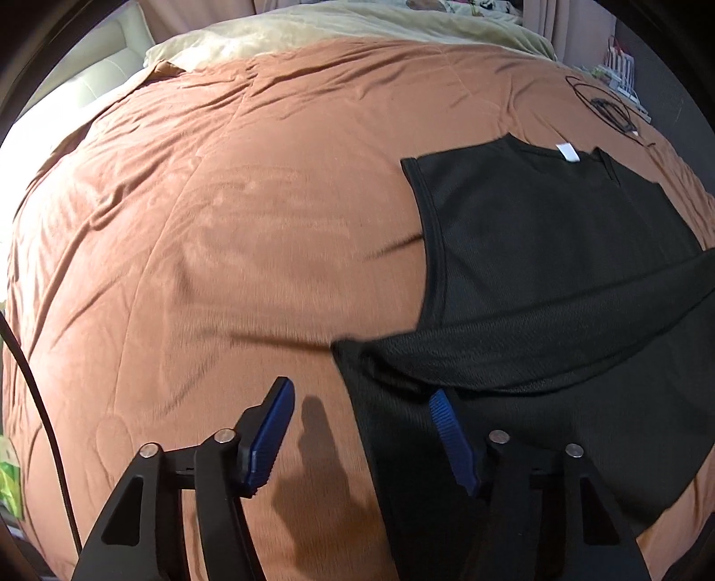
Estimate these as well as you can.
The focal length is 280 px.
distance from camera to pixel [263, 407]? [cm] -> 8.8 cm
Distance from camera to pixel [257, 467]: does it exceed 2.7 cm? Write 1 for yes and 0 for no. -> 1
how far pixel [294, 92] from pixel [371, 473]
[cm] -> 48.2 cm
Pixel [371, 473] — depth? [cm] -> 10.9 cm
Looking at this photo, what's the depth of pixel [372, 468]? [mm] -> 109 mm
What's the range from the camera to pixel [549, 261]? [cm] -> 14.4 cm
